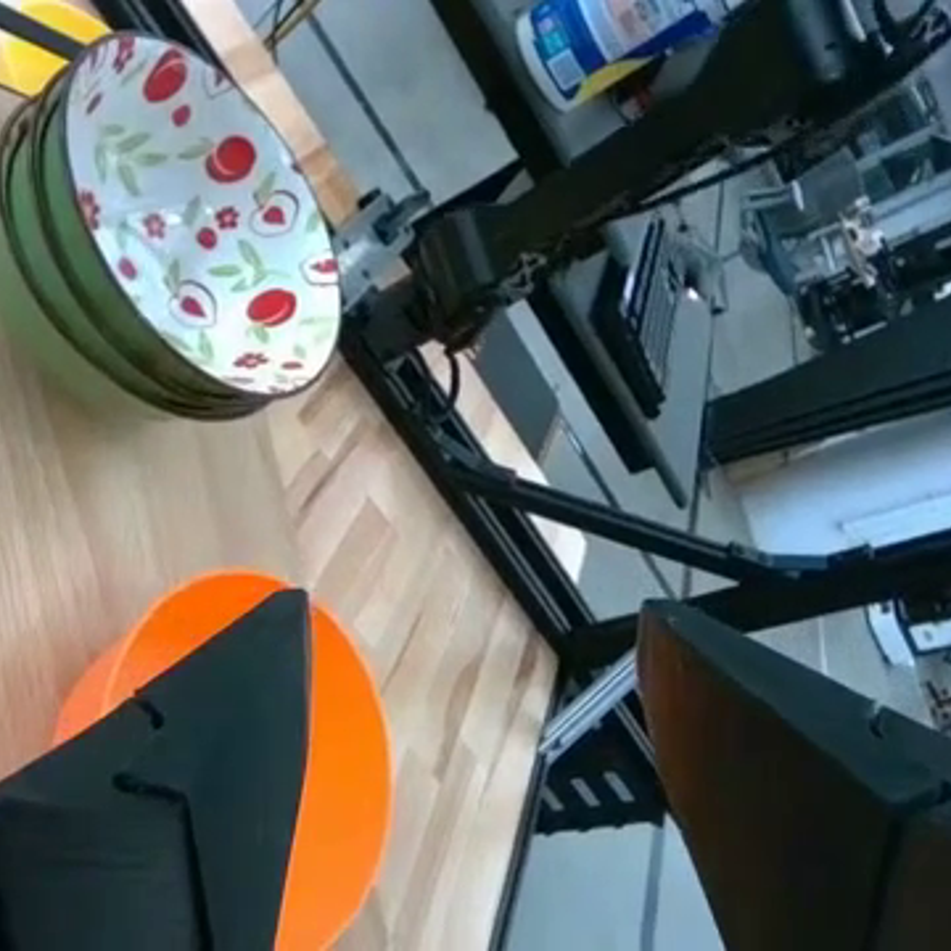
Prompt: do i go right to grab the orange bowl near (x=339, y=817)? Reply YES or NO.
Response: NO

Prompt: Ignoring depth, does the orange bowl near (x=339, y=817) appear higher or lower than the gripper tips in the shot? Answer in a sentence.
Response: In the shot, the orange bowl near (x=339, y=817) appears lower than the gripper tips.

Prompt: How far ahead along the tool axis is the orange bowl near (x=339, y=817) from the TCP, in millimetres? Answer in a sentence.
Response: The remaining forward travel before the fingers are even with the orange bowl near (x=339, y=817) is 151 millimetres.

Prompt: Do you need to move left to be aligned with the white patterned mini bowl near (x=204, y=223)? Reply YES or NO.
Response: YES

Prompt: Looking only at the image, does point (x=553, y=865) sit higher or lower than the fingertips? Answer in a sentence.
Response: In the image, point (x=553, y=865) appears lower than the fingertips.

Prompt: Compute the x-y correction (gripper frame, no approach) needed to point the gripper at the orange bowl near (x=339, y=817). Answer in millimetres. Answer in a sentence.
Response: In the tool frame, pointing the fingers straight at the orange bowl near (x=339, y=817) calls for a shift of 36 millimetres left and 162 millimetres down.

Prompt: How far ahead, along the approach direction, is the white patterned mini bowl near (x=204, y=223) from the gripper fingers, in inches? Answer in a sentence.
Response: Counting only the direction the gripper points, the white patterned mini bowl near (x=204, y=223) is ahead of the jaw tips by 9.1 inches.

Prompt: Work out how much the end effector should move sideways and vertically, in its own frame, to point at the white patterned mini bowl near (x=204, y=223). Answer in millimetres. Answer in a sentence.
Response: The alignment correction needed for the white patterned mini bowl near (x=204, y=223) in gripper coordinates is 86 millimetres left and 38 millimetres up.

